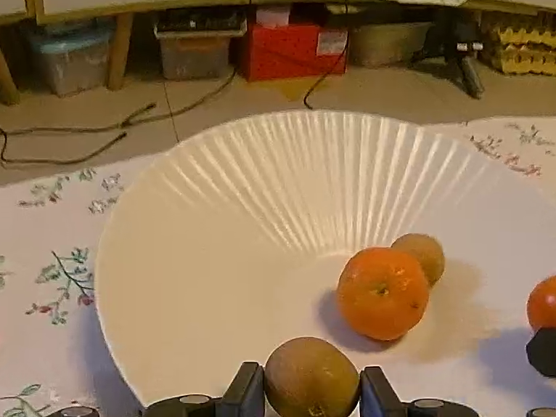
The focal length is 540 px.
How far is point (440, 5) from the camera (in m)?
1.044
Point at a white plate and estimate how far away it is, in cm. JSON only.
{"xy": [254, 222], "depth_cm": 24.4}
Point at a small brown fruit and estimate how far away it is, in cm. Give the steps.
Position in the image: (422, 251)
Edge pixels: (404, 235), (443, 272)
Size in pixels = sqrt((443 - 404)**2 + (272 - 235)**2) = 54 px
Physical size ~ 2.3 cm
Distance = focal length * physical size / size in pixels = 540 * 2.3 / 54 = 23.0 cm
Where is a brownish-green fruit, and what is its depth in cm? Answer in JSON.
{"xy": [313, 384], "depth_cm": 13.6}
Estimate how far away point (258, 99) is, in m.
1.033
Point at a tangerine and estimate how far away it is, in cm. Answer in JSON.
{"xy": [382, 293], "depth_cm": 20.2}
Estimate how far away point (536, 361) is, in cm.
16.9
